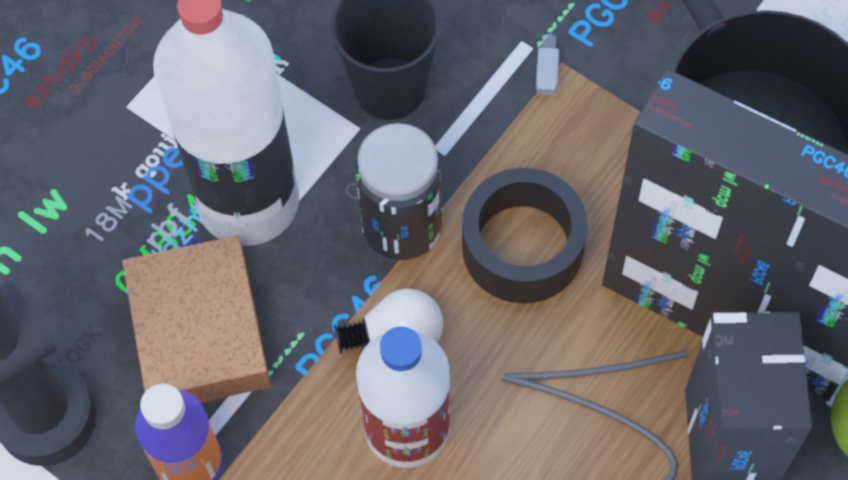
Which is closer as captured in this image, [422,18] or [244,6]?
[422,18]

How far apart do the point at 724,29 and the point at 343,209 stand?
0.355 m

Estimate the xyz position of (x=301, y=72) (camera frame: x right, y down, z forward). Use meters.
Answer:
(-0.109, -0.148, 1.537)

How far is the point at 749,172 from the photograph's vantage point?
116.7 cm

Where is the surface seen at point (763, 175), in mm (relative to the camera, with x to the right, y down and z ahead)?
(228, -43, 1166)

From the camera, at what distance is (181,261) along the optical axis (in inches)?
55.93

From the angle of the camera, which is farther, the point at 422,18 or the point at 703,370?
the point at 422,18

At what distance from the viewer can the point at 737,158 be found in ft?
3.845

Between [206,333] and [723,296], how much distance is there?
16.18 inches

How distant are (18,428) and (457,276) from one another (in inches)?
14.82

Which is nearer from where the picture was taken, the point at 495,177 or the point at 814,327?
the point at 814,327

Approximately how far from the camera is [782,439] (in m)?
1.242

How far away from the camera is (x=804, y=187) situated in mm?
1162

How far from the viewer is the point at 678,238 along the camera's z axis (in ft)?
4.252

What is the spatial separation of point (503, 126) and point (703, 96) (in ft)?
1.124

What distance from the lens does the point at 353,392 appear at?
1410 mm

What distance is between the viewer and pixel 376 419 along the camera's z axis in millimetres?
1294
